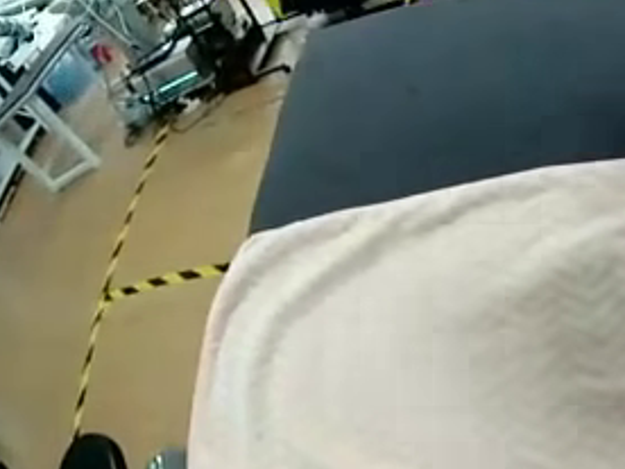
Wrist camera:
depth of pixel (200, 66) Answer: Looks like 89.9 inches.
Camera distance of the towel @ (569, 352)? Answer: The towel @ (569, 352) sits about 12.4 inches away.
Please compute the straight-line distance between pixel (397, 384) and the towel @ (569, 352). Answer: I get 5.5 inches.
How far does the camera sit from pixel (130, 277)? Answer: Approximately 73.9 inches.
If I drew a straight line from pixel (130, 277) to pixel (114, 354), how long would it be? Answer: I'd say 12.8 inches.
distance from pixel (431, 207) to pixel (50, 374)? Answer: They're about 79.3 inches apart.
How far away from the viewer does pixel (397, 384) sit? Answer: That's 14.4 inches.
